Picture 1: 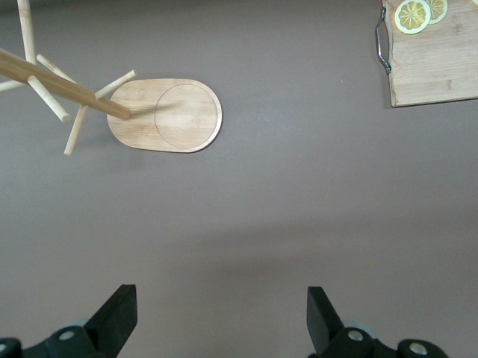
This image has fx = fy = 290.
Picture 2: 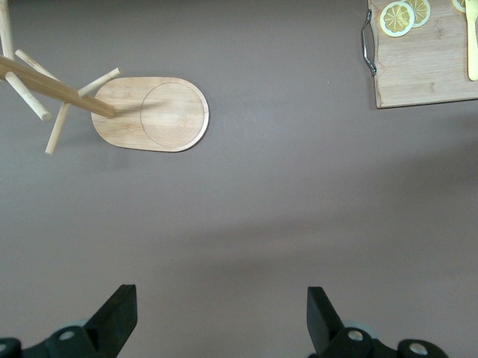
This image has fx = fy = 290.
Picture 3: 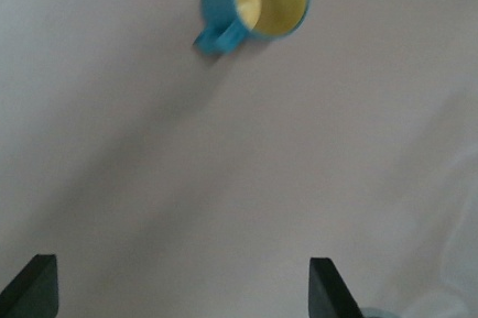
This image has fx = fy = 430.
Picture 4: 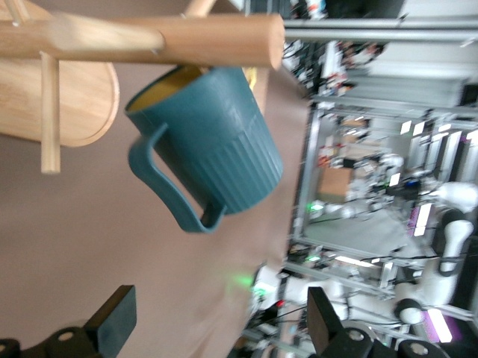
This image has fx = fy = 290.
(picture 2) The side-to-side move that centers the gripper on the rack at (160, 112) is 139 mm left.
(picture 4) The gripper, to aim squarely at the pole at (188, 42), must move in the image up.
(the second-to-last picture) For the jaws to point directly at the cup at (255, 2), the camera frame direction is up.
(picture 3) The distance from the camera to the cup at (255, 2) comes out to 470 mm.
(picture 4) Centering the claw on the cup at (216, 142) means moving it 4 mm left and 84 mm up.
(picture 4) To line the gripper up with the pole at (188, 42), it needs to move 16 mm left.
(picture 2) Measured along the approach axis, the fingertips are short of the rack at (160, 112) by 385 mm.
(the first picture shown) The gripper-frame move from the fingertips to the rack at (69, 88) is 206 mm left, 161 mm up and 210 mm forward.
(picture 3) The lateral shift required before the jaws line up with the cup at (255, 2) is 59 mm right.
